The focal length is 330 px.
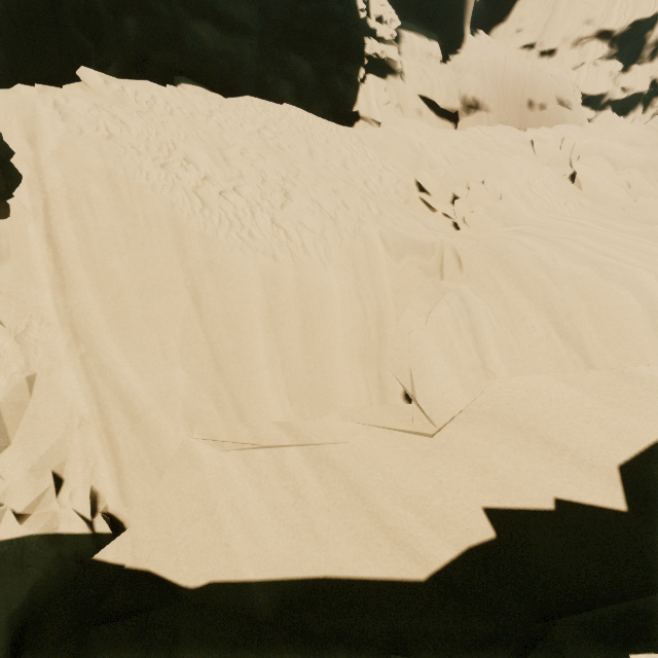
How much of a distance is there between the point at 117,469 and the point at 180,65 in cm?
1540

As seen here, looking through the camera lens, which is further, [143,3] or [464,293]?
[143,3]

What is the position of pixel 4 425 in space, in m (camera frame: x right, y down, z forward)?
(-4.83, 1.43, 4.90)

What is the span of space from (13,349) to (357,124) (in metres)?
20.2

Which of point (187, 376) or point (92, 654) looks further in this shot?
point (187, 376)

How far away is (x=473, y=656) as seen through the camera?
92.3 inches

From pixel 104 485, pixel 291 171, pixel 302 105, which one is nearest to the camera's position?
pixel 104 485

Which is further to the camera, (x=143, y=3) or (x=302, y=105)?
(x=302, y=105)

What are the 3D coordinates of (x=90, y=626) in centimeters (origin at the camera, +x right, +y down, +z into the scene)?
(-231, 289, 319)

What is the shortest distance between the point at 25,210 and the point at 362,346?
6826mm

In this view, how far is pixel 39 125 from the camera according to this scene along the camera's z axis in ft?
20.5

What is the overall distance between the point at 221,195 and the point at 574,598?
7632 mm

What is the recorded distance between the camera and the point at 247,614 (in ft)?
9.66

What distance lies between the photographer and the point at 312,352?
6.75 m

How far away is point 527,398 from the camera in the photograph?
374 centimetres

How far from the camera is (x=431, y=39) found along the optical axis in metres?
25.0

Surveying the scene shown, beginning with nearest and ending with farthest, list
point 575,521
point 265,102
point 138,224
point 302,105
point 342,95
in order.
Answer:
point 575,521 < point 138,224 < point 265,102 < point 302,105 < point 342,95

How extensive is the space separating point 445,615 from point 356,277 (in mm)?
5845

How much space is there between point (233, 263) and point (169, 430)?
3.13 m

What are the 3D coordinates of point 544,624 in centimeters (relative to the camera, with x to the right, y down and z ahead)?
(150, 205, 229)

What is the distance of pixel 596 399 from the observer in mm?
3500

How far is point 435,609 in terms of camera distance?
264 cm

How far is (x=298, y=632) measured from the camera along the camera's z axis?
9.05 ft
